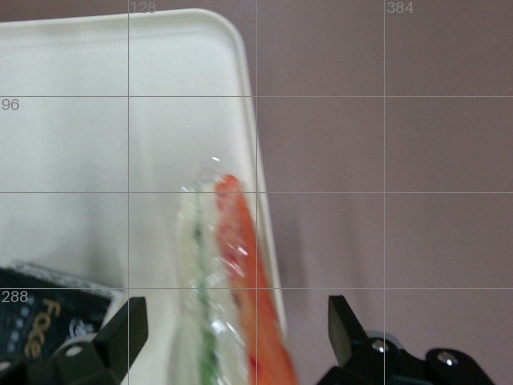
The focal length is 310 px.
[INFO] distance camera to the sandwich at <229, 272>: 18 centimeters
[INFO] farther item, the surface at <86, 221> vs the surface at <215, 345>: the surface at <86, 221>
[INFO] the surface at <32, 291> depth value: 19 centimeters
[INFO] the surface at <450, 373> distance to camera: 8 centimeters
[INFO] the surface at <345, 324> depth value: 11 centimeters
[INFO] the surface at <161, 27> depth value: 24 centimeters
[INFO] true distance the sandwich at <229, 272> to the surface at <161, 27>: 20 centimeters
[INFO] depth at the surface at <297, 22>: 25 centimeters
